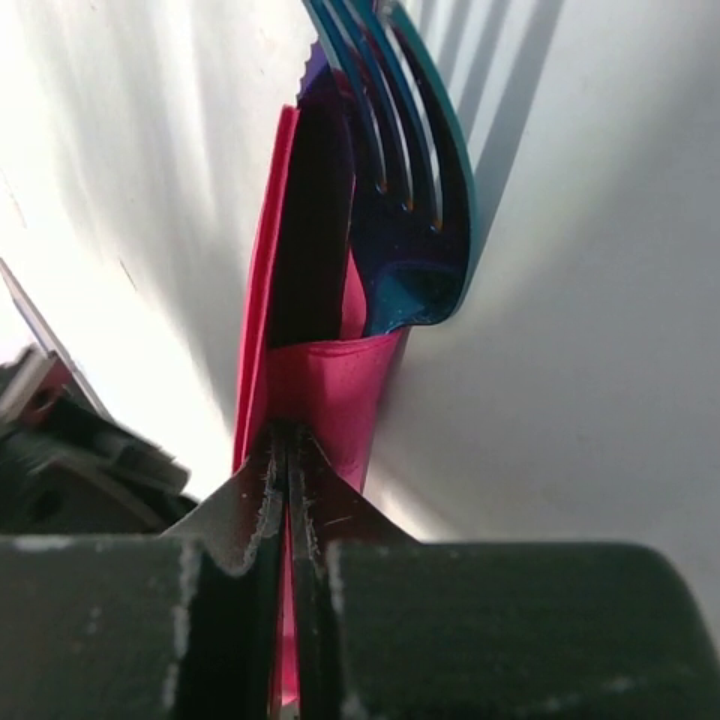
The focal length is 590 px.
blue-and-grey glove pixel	no blue-and-grey glove visible
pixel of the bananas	not in the image
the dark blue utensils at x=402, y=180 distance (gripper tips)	7.8 cm
